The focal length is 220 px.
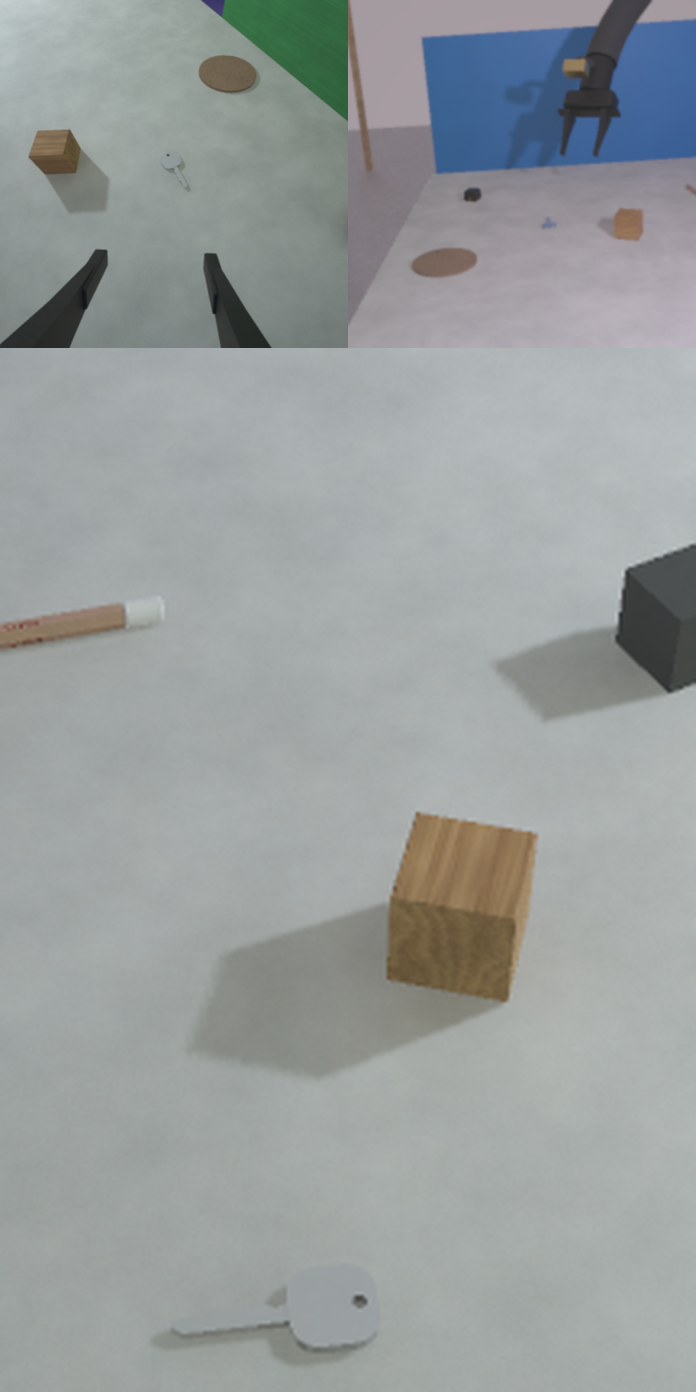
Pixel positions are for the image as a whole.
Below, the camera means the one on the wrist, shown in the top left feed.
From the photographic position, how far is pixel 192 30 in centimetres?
43.9

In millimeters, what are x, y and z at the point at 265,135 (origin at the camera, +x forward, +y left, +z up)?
(299, -123, 52)

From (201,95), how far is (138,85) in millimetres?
101

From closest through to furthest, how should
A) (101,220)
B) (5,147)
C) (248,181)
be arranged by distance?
(101,220) < (248,181) < (5,147)

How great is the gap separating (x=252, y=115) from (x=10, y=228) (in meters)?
0.328

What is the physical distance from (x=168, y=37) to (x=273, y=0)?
0.420 m

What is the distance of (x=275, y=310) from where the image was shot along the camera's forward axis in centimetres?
19.5

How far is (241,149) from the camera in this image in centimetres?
28.6

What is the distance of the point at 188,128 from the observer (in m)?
0.305

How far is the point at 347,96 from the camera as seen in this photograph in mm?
545

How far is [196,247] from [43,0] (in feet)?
2.092

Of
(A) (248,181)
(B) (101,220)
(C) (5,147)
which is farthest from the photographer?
(C) (5,147)

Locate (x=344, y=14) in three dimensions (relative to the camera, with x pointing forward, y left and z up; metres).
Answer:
(0.487, -0.373, 0.347)

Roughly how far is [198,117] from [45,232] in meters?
0.236

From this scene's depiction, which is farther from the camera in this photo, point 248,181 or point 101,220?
point 248,181

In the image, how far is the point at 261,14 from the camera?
2.236 feet

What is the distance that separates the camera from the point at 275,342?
0.602 ft

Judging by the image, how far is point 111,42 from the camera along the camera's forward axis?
1.364 ft

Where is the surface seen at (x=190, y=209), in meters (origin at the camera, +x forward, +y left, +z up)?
(0.244, -0.018, -0.039)

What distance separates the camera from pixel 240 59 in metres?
0.382

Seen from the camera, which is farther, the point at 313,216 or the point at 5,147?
the point at 5,147

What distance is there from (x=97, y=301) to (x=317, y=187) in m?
0.260
